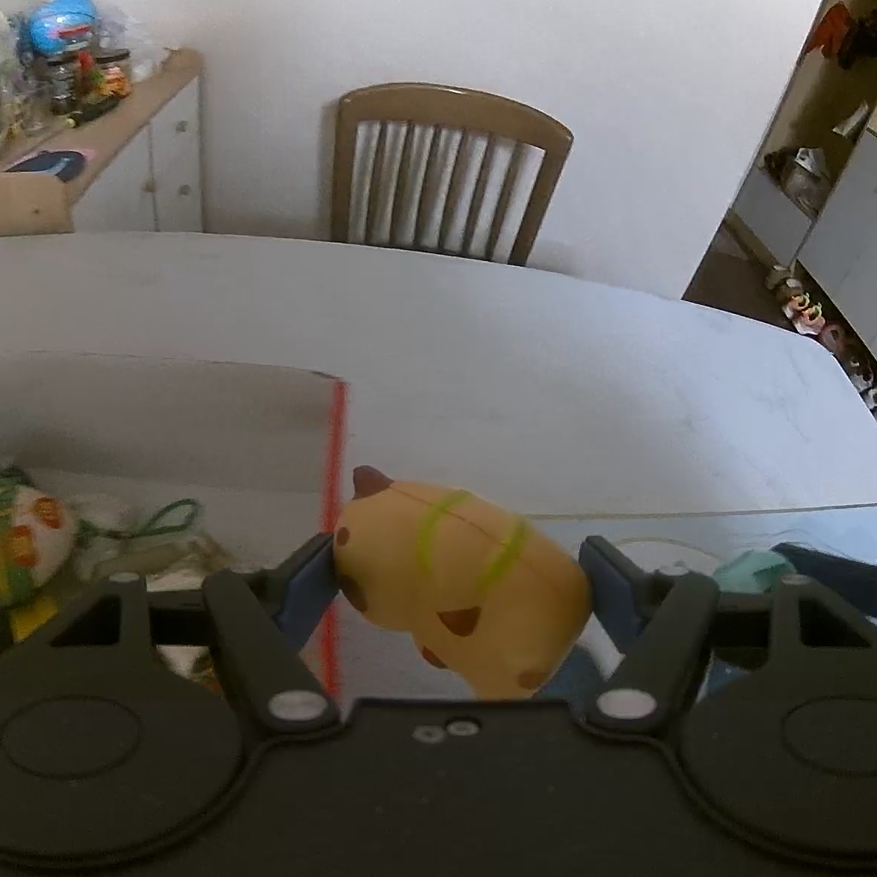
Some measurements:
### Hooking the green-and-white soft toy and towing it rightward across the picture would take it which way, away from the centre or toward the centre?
toward the centre

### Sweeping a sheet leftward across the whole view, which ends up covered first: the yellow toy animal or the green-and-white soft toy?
the yellow toy animal

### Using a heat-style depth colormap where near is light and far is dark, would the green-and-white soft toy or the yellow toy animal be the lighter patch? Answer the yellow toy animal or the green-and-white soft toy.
the yellow toy animal

